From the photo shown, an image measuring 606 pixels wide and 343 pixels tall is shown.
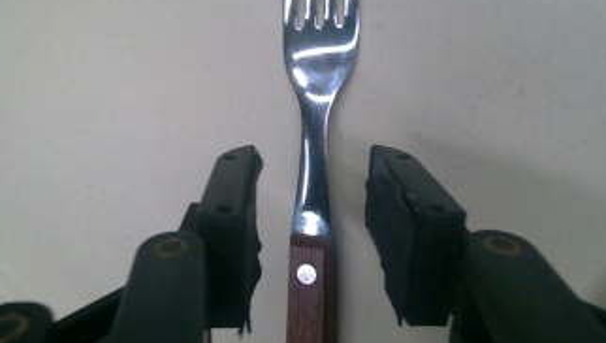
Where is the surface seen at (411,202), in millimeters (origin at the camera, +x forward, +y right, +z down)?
(76, 20, 6)

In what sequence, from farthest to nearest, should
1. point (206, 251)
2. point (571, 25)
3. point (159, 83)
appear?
point (159, 83), point (571, 25), point (206, 251)

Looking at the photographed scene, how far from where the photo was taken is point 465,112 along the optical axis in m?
0.12

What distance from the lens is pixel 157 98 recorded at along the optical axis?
14.7 centimetres

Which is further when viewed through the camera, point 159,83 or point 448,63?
point 159,83

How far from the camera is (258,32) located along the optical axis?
0.443 ft

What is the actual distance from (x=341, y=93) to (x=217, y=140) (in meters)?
0.05

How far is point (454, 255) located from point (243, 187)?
41mm

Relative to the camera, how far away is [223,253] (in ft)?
0.24

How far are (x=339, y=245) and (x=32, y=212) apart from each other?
0.431 ft

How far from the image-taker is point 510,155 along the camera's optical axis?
4.62 inches

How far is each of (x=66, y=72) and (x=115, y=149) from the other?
0.04m

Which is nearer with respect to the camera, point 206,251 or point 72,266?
point 206,251

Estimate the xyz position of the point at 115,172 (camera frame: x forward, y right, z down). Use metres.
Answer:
(0.153, -0.072, 0.000)

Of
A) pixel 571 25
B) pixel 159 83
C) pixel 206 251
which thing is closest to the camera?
pixel 206 251

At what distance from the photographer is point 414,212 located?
0.07 m

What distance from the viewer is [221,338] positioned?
144 mm

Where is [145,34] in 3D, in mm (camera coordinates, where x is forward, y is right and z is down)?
(147, -59, -51)

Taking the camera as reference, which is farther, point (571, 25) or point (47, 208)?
point (47, 208)

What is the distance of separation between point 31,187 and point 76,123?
0.04 m

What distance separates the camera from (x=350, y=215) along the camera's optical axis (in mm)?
130

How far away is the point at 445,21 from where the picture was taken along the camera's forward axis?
0.394ft

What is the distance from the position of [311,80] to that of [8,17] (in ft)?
0.46
